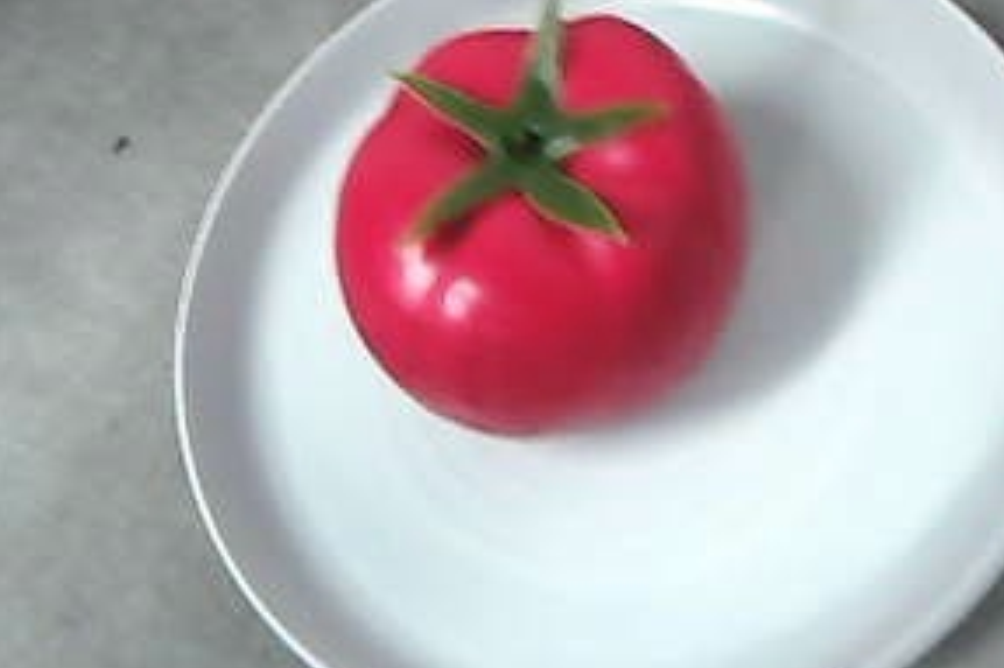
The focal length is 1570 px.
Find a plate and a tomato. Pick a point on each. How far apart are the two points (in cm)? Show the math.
Plate: pixel (645, 589), depth ≈ 31.1 cm
Tomato: pixel (543, 201), depth ≈ 27.7 cm
Gap in the image plane ≈ 7.7 cm
Depth gap = 31.1 − 27.7 = 3.4 cm
Straight-line distance = √(gap in the image plane² + depth gap²) = √(7.7² + 3.4²) = 8.4 cm
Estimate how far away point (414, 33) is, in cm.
36.8
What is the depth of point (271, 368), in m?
0.357
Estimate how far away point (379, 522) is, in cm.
33.6
